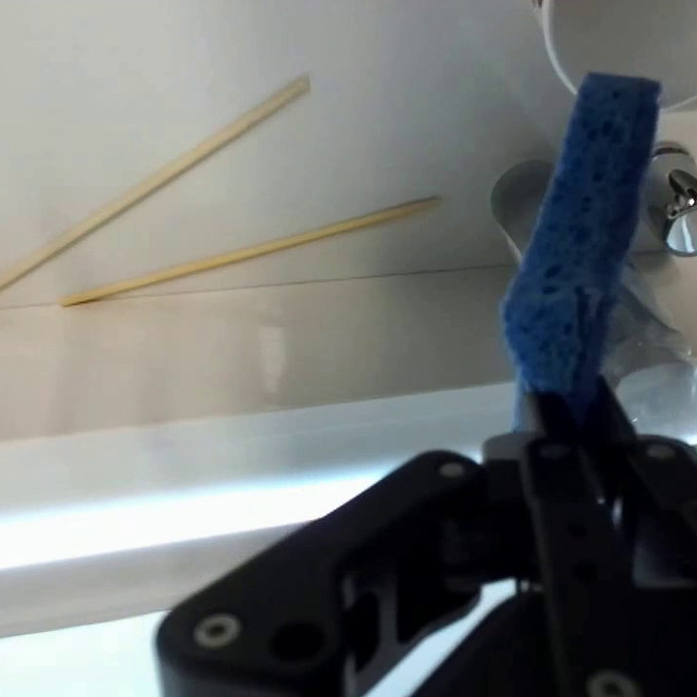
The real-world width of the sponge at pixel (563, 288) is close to 0.9 inches.
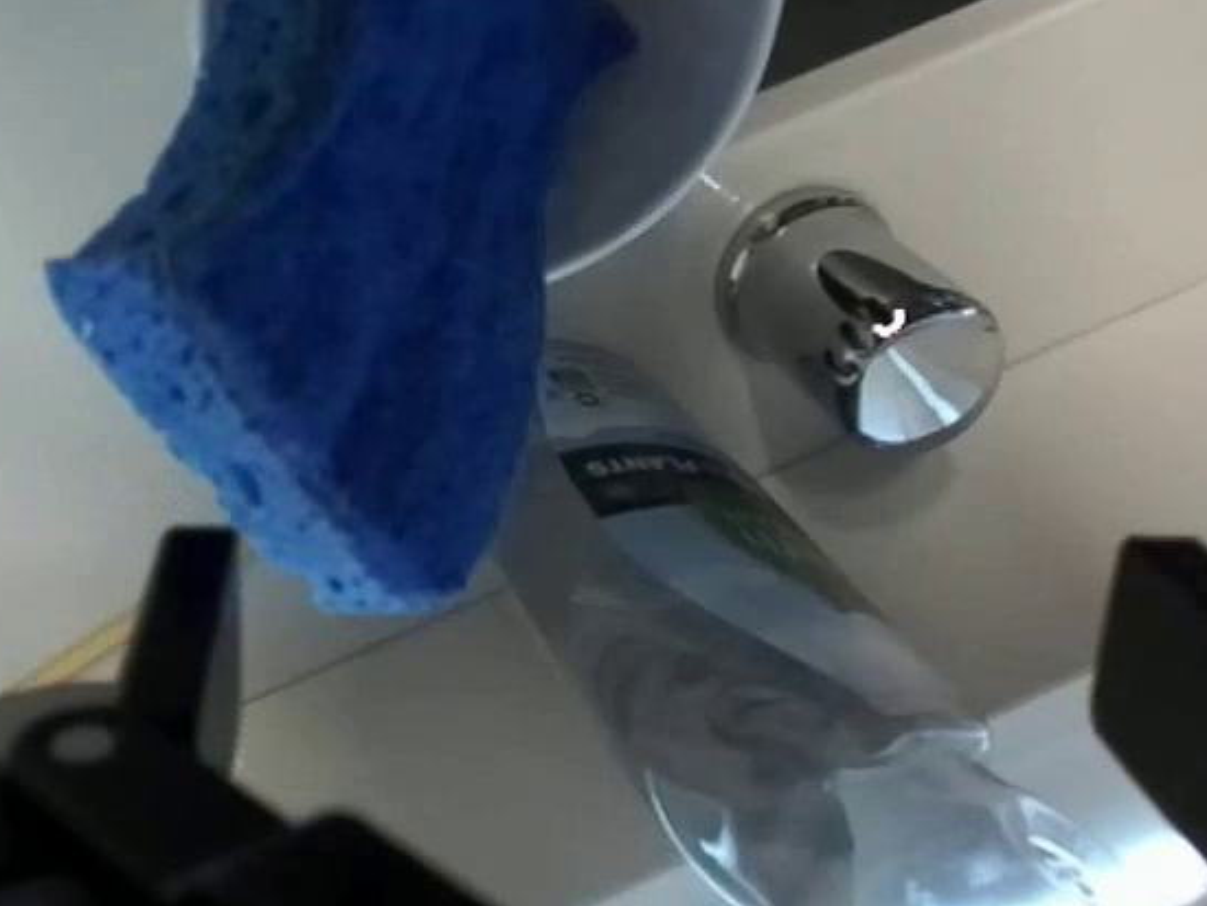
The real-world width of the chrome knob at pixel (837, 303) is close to 1.5 inches.
